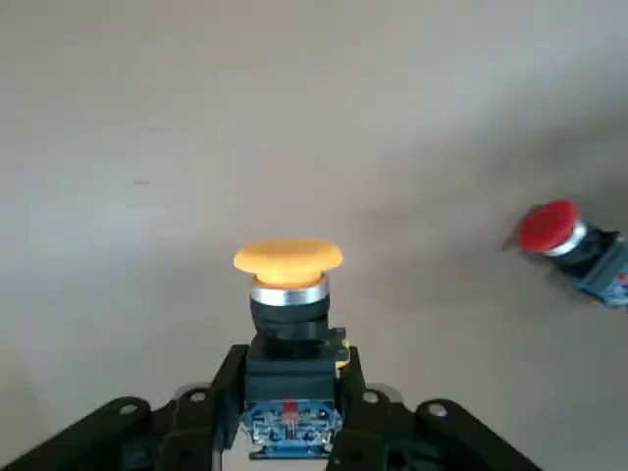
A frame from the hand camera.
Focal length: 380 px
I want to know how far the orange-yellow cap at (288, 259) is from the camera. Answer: 12.5 cm
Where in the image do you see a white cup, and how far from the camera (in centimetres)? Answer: Not found
